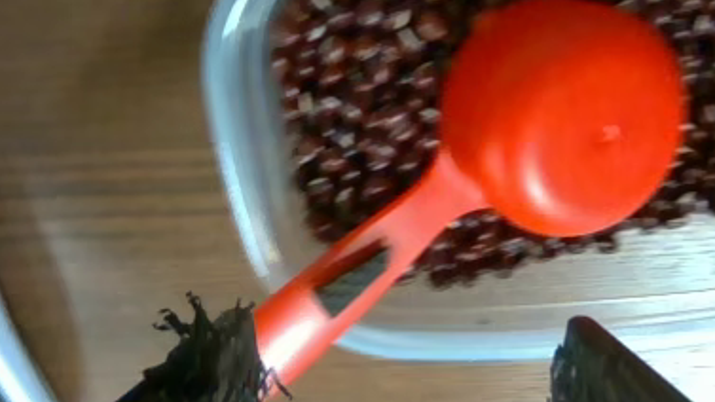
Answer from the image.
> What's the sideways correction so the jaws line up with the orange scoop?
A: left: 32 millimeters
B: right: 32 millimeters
B
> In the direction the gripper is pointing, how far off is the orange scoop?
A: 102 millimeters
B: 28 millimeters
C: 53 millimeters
C
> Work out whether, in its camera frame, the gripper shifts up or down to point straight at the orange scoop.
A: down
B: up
B
